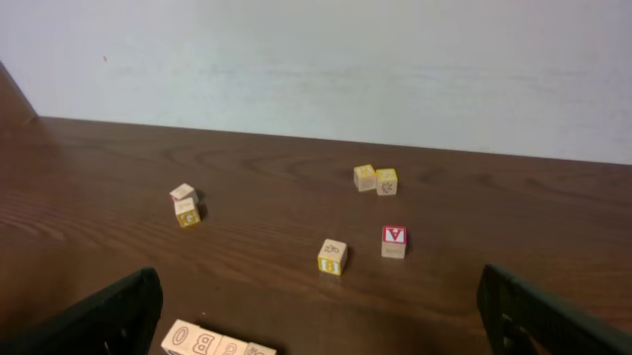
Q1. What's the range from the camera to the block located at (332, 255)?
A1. 40.1 cm

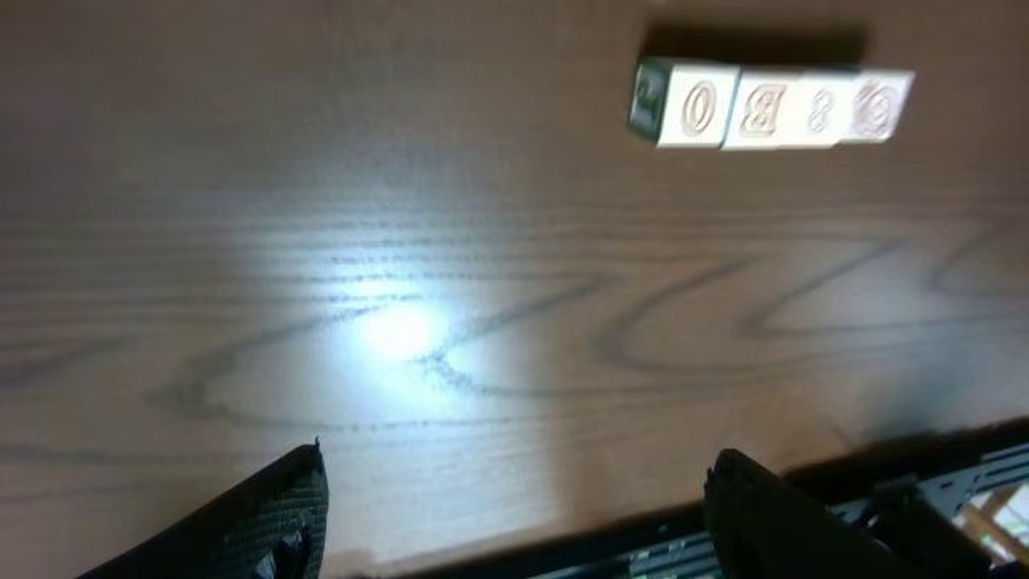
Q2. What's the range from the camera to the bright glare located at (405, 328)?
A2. 25.0 cm

